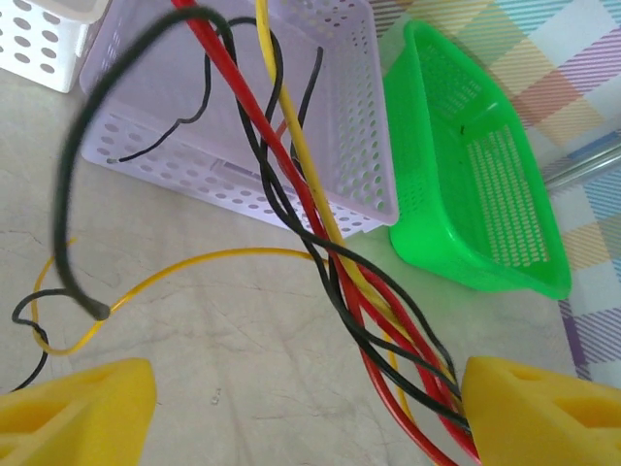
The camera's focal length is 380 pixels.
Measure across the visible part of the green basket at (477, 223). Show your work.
True span ≈ 36.1 cm
Edges: (409, 22), (492, 291)
Span in the image = sqrt((492 - 409)^2 + (291 - 22)^2) = 282 px
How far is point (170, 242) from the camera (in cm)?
29.2
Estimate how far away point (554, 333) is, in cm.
61.1
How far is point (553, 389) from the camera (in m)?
0.073
